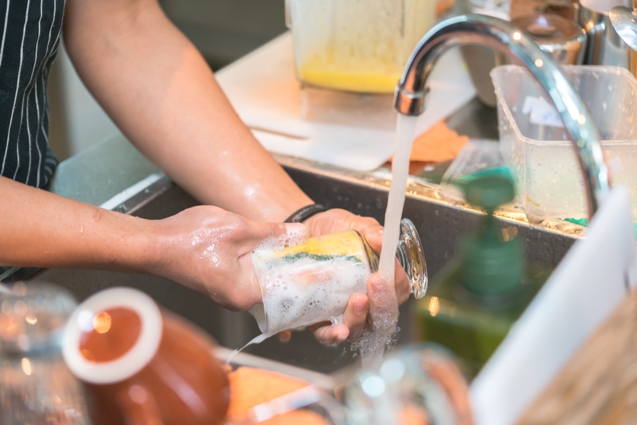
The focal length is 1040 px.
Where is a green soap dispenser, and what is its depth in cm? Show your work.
Location: (480, 284)
Edge pixels: (467, 372), (507, 179)
Apparent size = sqrt((507 - 467)**2 + (372 - 179)**2) = 197 px
Actual size ~ 13.5 cm
Distance = focal length * actual size / apparent size = 1040 * 13.5 / 197 = 71.3 cm
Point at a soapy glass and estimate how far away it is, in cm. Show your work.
Location: (325, 277)
Edge pixels: (250, 310), (421, 246)
Apparent size = sqrt((421 - 250)**2 + (310 - 246)**2) = 183 px
Actual size ~ 15.2 cm
Distance = focal length * actual size / apparent size = 1040 * 15.2 / 183 = 86.4 cm
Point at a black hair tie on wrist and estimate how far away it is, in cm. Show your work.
Location: (305, 213)
Edge pixels: (284, 221), (324, 206)
Apparent size = sqrt((324 - 284)**2 + (221 - 206)**2) = 43 px
Actual size ~ 4.0 cm
Distance = focal length * actual size / apparent size = 1040 * 4.0 / 43 = 96.7 cm
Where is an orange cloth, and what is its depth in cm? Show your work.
Location: (437, 144)
Edge pixels: (389, 159), (467, 137)
Apparent size = sqrt((467 - 389)**2 + (159 - 137)**2) = 81 px
Actual size ~ 8.7 cm
Distance = focal length * actual size / apparent size = 1040 * 8.7 / 81 = 111.7 cm
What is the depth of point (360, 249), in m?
0.872
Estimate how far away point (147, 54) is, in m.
1.027
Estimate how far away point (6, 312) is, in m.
0.646
